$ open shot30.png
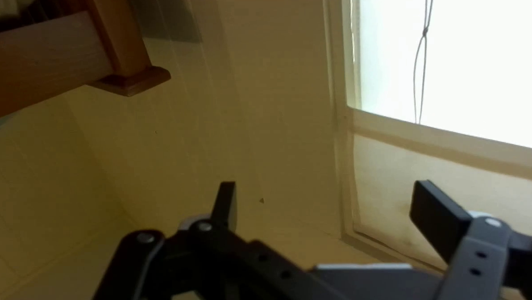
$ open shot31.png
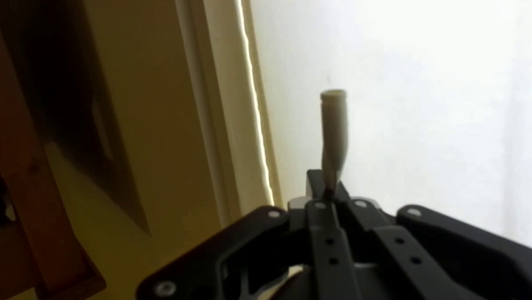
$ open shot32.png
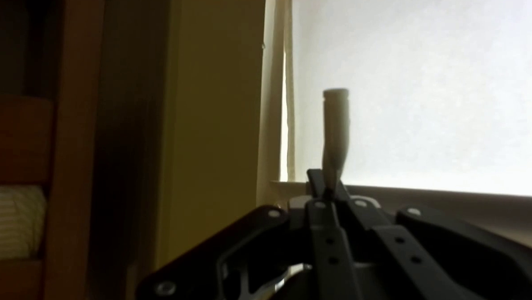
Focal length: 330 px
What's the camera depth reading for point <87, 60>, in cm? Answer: 37.9
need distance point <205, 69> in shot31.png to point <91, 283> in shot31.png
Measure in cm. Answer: 31.8
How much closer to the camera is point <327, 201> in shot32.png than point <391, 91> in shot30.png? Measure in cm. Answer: 17.1
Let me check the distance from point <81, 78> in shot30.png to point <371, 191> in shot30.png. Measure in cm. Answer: 35.8
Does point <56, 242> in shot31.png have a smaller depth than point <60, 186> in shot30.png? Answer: Yes.
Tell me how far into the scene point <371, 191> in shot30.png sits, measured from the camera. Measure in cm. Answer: 36.9
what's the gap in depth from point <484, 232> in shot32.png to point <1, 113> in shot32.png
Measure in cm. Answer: 23.5
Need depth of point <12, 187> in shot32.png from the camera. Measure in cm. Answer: 35.3
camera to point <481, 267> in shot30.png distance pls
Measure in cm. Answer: 8.6
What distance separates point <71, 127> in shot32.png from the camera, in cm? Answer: 37.0
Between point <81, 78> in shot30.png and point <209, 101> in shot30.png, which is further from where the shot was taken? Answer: point <209, 101> in shot30.png
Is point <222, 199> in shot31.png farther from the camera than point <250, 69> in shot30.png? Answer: No.
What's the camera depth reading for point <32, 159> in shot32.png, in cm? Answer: 36.0
